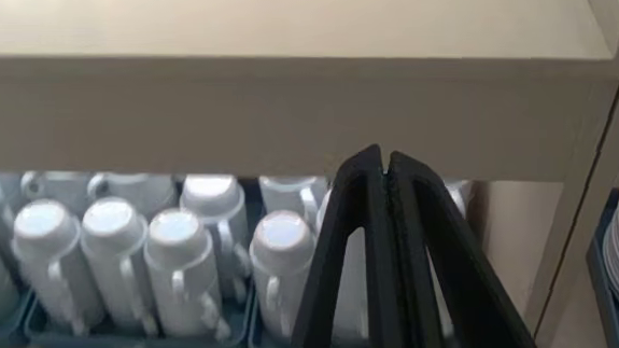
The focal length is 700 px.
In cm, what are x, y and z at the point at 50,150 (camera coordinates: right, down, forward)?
(-17.0, -1.5, 46.7)

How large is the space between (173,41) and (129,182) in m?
0.40

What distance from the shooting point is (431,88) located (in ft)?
1.35

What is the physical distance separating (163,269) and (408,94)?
16.68 inches

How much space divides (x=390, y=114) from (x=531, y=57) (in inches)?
3.45

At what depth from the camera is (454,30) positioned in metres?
0.41

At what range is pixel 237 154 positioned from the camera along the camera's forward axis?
46.0 cm

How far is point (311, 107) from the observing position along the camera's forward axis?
0.43 m

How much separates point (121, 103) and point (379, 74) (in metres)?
0.16

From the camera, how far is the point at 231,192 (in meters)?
0.80

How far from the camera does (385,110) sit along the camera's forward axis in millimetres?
425

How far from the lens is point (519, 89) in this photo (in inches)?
16.21

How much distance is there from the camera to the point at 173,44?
16.29 inches

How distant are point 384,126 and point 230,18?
11.4 centimetres

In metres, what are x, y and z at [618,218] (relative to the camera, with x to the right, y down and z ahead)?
(0.371, 0.053, 0.832)

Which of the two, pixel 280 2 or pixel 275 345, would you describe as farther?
pixel 275 345

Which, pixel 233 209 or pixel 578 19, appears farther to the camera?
pixel 233 209

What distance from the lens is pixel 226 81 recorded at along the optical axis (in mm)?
416

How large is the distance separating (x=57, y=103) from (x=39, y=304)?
49.6 centimetres

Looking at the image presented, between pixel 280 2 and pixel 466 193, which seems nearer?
pixel 280 2

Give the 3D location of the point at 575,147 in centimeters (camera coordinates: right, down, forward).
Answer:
(16.9, -1.7, 44.3)
